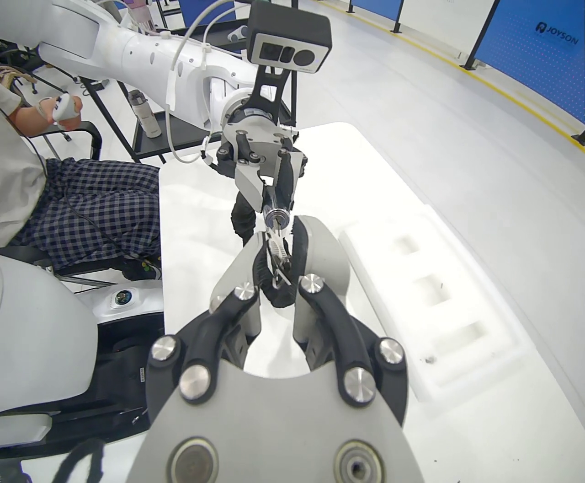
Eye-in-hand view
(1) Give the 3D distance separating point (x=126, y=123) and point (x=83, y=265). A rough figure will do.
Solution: About 178 centimeters.
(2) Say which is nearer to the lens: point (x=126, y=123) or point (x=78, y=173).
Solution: Point (x=78, y=173).
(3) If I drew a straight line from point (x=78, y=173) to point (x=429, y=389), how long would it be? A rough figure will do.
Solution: About 100 centimeters.
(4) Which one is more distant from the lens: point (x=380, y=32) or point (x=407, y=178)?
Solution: Point (x=380, y=32).
